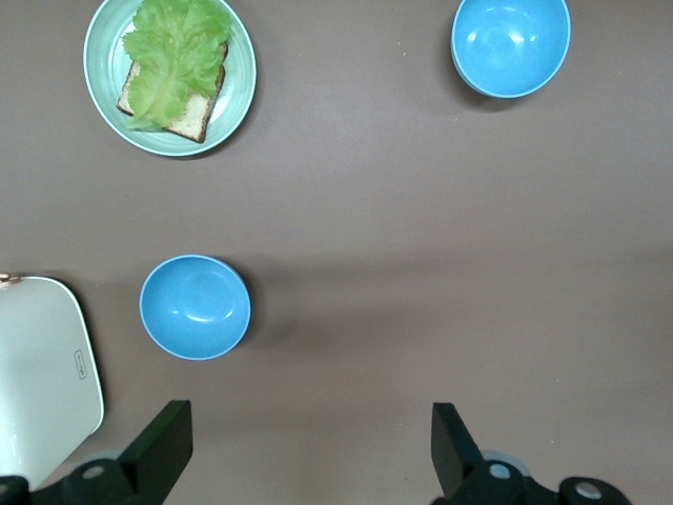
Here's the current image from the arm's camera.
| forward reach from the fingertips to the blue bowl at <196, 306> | 37 centimeters |
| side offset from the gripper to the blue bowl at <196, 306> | 18 centimeters to the left |
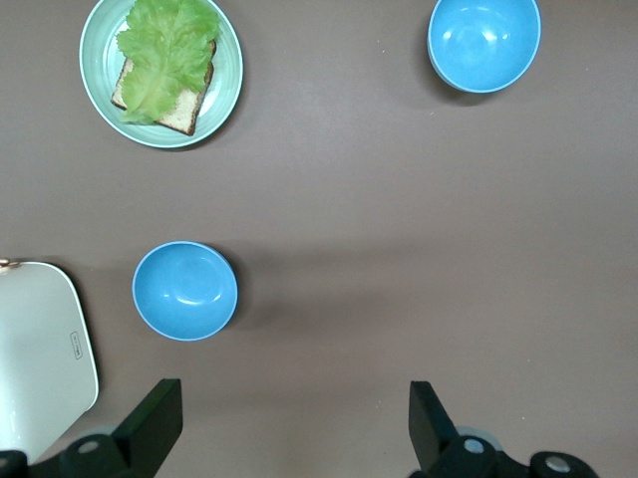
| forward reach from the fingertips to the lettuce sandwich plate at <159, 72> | 32 centimeters |
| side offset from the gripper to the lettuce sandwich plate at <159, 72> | 19 centimeters to the left |
